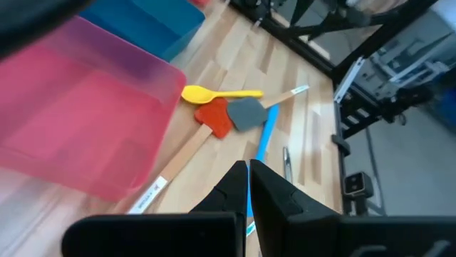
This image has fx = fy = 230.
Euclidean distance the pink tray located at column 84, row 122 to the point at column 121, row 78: 92mm
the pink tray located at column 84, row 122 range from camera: 292mm
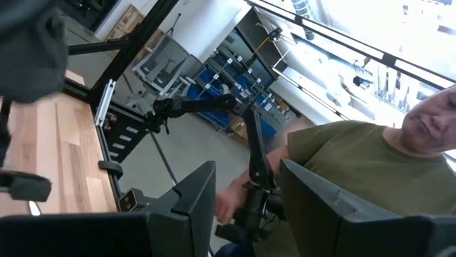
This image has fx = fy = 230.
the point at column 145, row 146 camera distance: 2866mm
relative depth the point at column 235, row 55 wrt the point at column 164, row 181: 2500mm
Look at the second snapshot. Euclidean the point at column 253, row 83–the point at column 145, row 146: 3192mm
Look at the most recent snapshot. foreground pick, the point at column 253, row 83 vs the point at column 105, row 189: the point at column 105, row 189
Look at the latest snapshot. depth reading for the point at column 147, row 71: 3327mm
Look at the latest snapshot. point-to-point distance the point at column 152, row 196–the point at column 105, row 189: 1830mm
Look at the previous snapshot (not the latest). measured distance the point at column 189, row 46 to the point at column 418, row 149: 3933mm
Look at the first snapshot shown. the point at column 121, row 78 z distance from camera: 349mm
